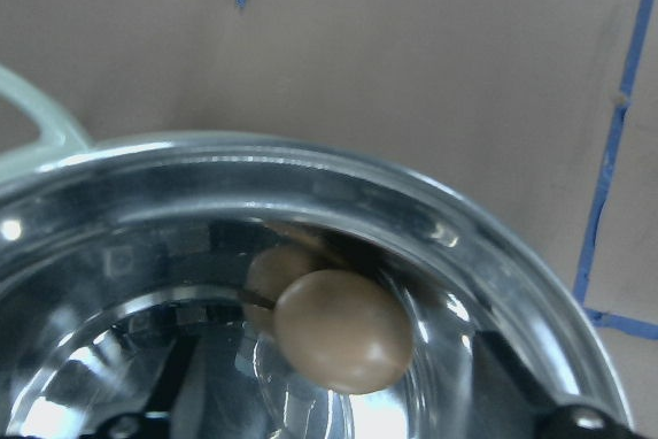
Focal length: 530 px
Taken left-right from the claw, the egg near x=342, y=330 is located 0.4 cm right.
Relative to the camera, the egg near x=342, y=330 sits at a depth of 18.5 cm.
